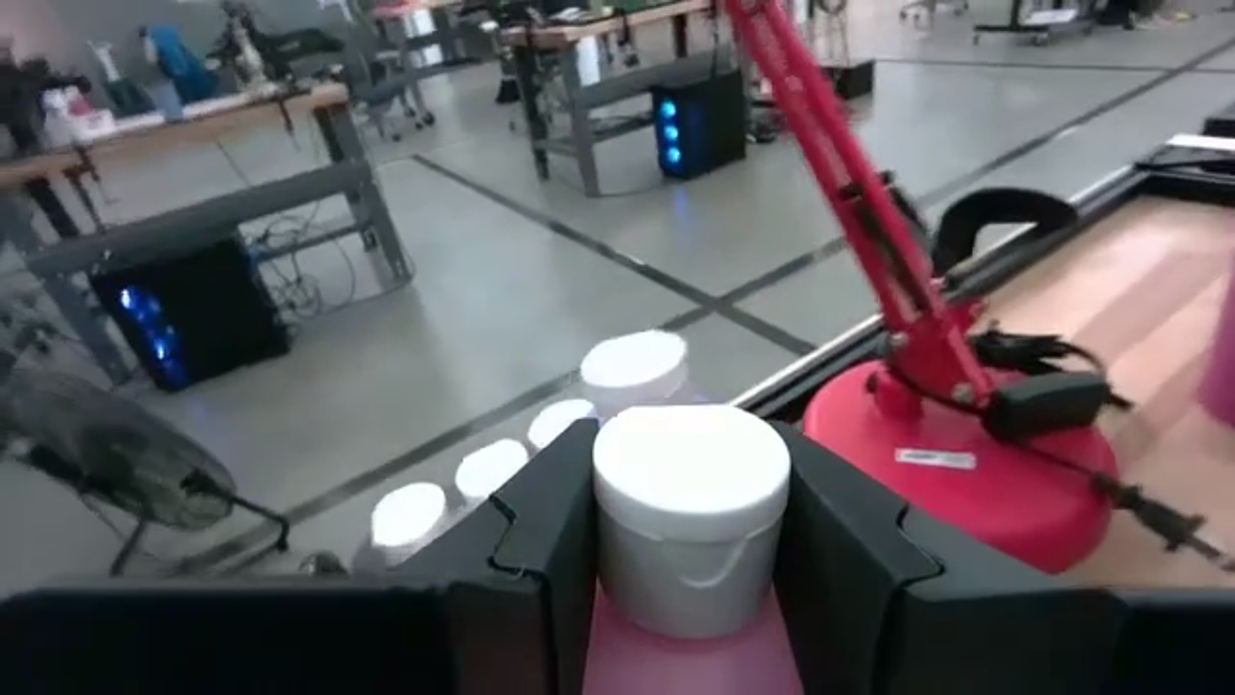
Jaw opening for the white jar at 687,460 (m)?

Approx. 0.024 metres.

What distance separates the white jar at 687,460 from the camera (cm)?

Approx. 8.5 centimetres.

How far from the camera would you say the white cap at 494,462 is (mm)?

Approx. 234 millimetres.

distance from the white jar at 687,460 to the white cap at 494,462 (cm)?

Approx. 16.2 centimetres.

